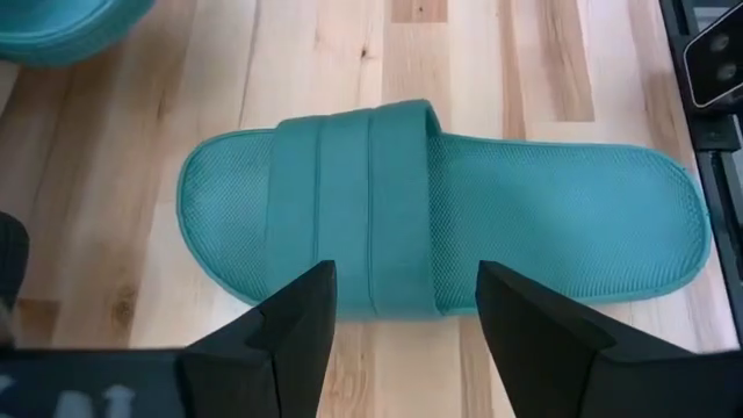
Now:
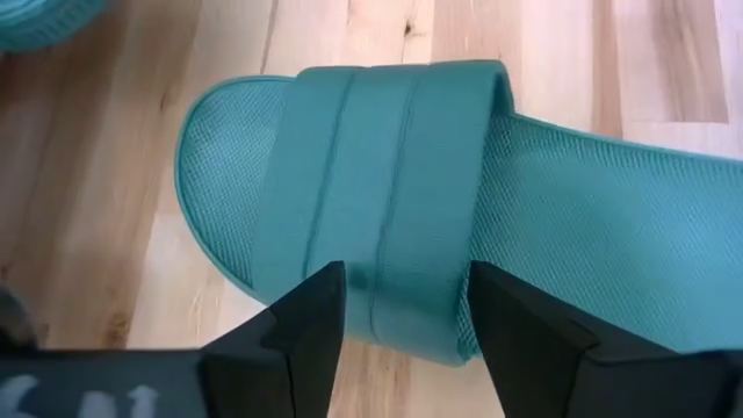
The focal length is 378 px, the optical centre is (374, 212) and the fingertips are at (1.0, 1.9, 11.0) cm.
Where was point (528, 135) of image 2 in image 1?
[456, 146]
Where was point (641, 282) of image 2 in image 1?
[554, 242]
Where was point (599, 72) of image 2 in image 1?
[506, 88]
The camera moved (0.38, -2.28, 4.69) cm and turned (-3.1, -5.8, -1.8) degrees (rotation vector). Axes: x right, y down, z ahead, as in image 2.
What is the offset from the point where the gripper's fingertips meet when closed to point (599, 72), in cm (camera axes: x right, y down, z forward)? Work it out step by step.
Match in image 1: (506, 88)
Lens distortion: small
With the camera's turn undone = (506, 88) rotated by (3.1, 5.8, 1.8) degrees = (558, 64)
Disparity in x = 558 - 599 = -41 px
Pixels from centre = 558 - 374 = 184 px
Depth = (focal length · move right - pixels from centre · move ahead) / disparity = (378 · 0.38 - 184 · 4.69) / (-41) = (143.64 - 862.96) / (-41) = -719.32 / (-41) = 17.5 cm
Right of the camera ≈ 10.6 cm
Down from the camera ≈ -6.6 cm
From the fingertips = (right, down, depth) - fingertips = (10.6, -6.6, 17.5) - (1.0, 1.9, 11.0) = (9.6, -8.5, 6.5) cm
Would closing now pinch that exact spot? no
